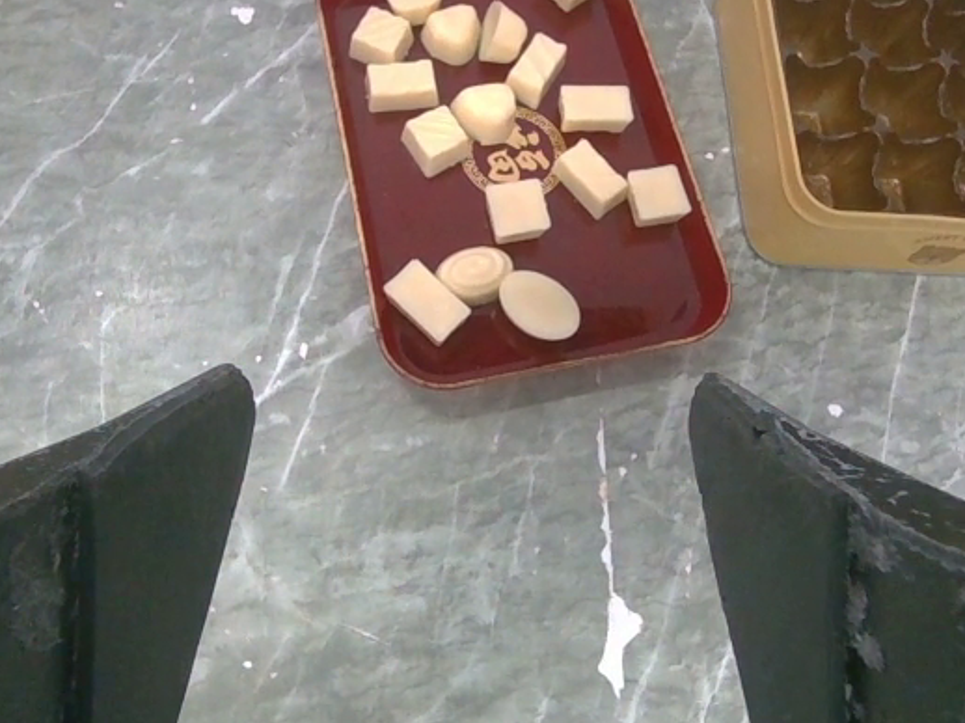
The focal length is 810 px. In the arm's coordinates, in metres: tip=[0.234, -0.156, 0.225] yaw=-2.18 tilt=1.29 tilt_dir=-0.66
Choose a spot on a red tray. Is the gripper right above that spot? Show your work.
Red tray: at (643, 278)
Spot straight below the gripper: (389, 520)
Gap right in the picture ≈ 0.116 m
Gap up in the picture ≈ 0.117 m
Picture right, in the arm's axes = (cos(yaw), sin(yaw)) = (cos(-2.18), sin(-2.18)) = (-0.572, -0.820)
Picture up, in the arm's axes = (-sin(yaw), cos(yaw)) = (0.820, -0.572)
Move = gap right × picture right + gap up × picture up = 0.116 × (-0.572, -0.820) + 0.117 × (0.820, -0.572) = (0.030, -0.162) m
Target = tip + move = (0.234, -0.156) + (0.030, -0.162) = (0.264, -0.318) m
Length of the move = √(0.030² + (-0.162)²) = 0.165 m
Lined up (within 0.02 m)? 0.165 ≥ 0.02, so no
